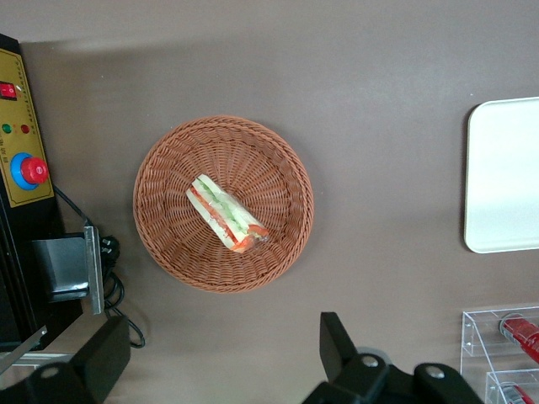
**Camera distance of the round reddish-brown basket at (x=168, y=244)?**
22.5 in

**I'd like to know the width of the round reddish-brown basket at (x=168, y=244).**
11.5 in

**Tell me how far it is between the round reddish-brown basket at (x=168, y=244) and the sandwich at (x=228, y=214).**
6.0 in

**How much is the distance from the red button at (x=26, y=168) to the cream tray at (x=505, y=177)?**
31.2 in

